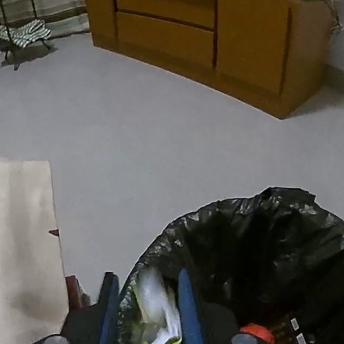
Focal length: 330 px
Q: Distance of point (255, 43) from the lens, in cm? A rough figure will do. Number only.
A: 118
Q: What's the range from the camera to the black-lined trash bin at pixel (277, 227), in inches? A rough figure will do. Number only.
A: 12
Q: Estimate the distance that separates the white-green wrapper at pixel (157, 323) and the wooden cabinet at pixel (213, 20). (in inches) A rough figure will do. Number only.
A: 50
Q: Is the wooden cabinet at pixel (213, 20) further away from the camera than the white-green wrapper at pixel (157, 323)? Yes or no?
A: Yes.
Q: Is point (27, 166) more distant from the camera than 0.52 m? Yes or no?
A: No.
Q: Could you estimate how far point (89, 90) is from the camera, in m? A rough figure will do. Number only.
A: 1.56
